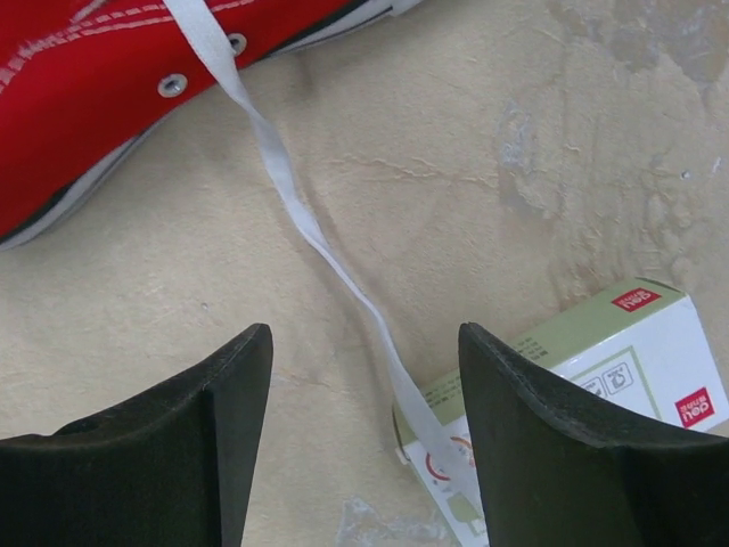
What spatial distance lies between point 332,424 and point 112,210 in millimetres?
118

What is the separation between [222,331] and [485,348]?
0.370ft

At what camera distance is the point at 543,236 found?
0.631ft

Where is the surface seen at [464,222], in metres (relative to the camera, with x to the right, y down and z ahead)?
(0.038, -0.019, 0.189)

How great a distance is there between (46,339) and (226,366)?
0.12 metres

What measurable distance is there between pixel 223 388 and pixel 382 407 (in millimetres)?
115

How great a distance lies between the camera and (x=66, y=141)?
0.13 m

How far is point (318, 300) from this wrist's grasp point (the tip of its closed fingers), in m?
0.05

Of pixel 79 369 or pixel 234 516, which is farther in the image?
pixel 79 369

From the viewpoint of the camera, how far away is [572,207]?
0.626 feet

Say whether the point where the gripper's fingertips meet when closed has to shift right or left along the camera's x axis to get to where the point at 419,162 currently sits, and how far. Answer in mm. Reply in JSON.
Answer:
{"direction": "right", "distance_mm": 21}

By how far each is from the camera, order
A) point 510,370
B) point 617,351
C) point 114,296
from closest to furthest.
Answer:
point 510,370, point 617,351, point 114,296

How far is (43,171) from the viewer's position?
0.13 metres

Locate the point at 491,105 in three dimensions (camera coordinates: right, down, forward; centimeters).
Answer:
(4.7, -6.2, 18.1)

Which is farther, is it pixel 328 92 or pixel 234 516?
pixel 328 92

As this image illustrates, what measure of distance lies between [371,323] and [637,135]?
0.408 feet

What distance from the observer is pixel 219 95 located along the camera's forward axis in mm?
175

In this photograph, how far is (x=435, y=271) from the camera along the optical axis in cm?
19.2

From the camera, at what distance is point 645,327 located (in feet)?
0.54

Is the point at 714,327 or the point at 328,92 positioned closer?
the point at 328,92

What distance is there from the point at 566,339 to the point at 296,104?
0.13 meters

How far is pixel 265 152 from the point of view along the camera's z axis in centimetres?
18.0

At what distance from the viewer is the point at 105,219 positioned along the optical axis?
0.594ft

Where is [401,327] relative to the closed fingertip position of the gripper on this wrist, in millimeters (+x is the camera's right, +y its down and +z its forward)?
(15, 4, 47)

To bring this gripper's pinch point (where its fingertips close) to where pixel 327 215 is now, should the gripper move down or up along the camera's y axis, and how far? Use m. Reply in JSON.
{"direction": "up", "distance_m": 0.039}

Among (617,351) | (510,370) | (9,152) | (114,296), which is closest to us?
(510,370)

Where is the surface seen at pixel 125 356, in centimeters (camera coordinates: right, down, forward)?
(-9.3, 3.2, 19.2)
